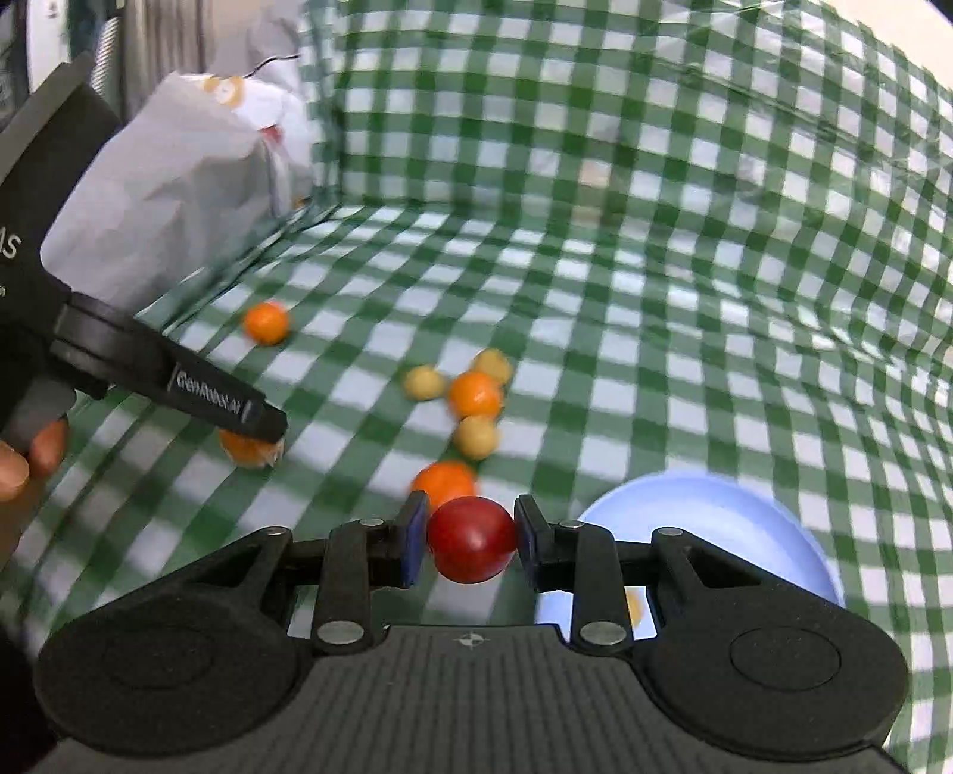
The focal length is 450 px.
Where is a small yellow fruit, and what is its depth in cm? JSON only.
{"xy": [477, 436], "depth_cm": 28.7}
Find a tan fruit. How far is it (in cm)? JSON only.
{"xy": [491, 361], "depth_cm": 33.3}
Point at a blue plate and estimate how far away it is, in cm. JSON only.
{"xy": [743, 522], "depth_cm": 24.7}
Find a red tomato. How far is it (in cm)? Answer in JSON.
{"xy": [471, 533], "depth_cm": 12.6}
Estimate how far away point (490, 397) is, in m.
0.305
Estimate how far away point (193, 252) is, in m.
0.376
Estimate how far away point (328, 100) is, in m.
0.454
